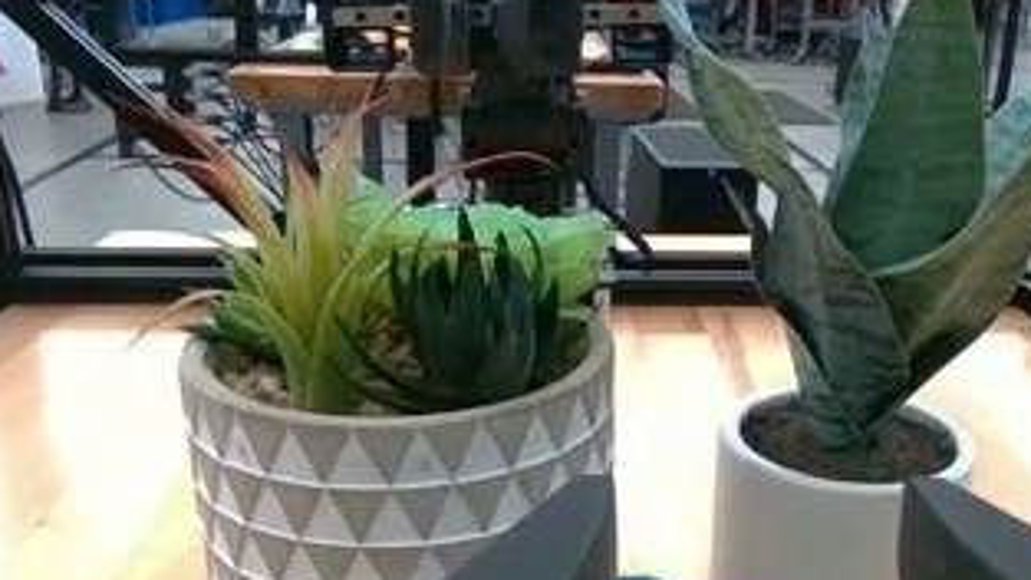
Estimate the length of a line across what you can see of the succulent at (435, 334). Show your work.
Actual size: about 5.9 cm
Endpoints: (352, 381), (545, 274)
Size in pixels = sqrt((545 - 352)^2 + (381 - 274)^2) = 221 px
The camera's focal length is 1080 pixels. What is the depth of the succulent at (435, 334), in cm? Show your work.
Distance from the camera = focal length * actual size / size in pixels = 1080 * 5.9 / 221 = 28.8 cm
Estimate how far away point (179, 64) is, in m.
1.99
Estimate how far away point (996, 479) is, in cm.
53.0
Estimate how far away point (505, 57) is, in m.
0.53
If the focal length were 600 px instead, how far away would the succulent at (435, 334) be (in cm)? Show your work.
Distance from the camera = focal length * actual size / size in pixels = 600 * 5.9 / 221 = 16.0 cm
